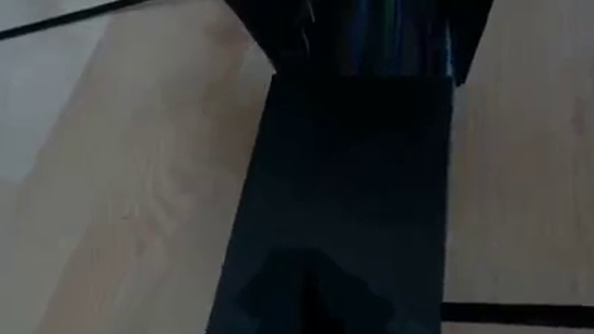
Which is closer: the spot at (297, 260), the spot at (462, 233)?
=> The spot at (297, 260)
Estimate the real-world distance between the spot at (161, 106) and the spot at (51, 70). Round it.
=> 7 cm
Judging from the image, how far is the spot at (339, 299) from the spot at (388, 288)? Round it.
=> 4 cm
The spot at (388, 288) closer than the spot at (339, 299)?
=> No
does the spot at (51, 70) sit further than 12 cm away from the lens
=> Yes
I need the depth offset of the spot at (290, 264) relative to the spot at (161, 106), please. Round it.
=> -12 cm
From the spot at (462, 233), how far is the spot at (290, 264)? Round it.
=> 9 cm
